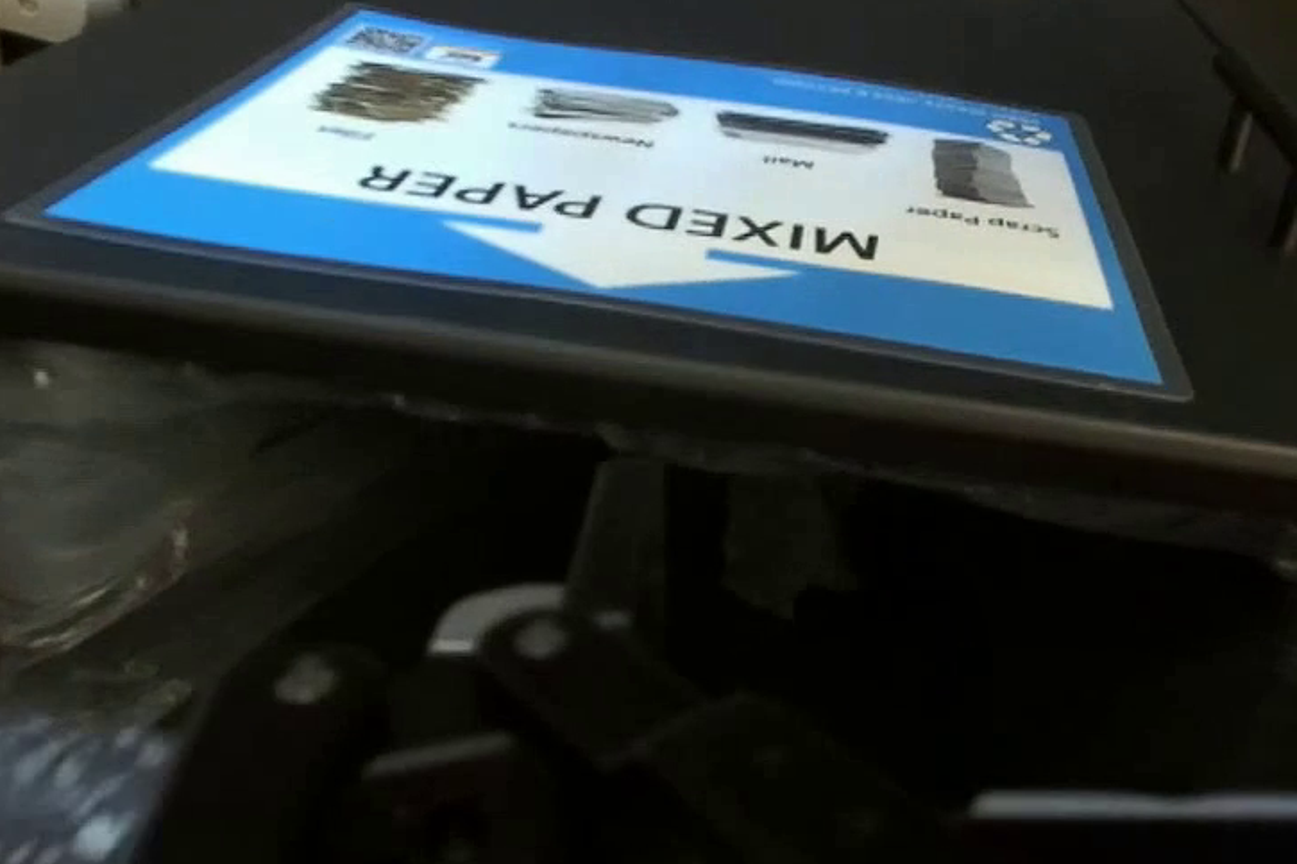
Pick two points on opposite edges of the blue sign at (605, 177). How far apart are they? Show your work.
Physical size ≈ 28.9 cm
Endpoints: (187, 115), (1133, 256)
Size in the image = √((1133 − 187)² + (256 − 115)²) = 956 px
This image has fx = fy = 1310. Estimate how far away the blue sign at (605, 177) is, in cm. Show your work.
Distance = focal length × physical size ÷ size in the image = 1310 × 28.9 ÷ 956 = 39.6 cm
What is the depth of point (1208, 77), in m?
0.584
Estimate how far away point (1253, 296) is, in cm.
37.1
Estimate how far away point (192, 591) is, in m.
0.414
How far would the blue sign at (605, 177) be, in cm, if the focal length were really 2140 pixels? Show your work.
Distance = focal length × physical size ÷ size in the image = 2140 × 28.9 ÷ 956 = 64.7 cm
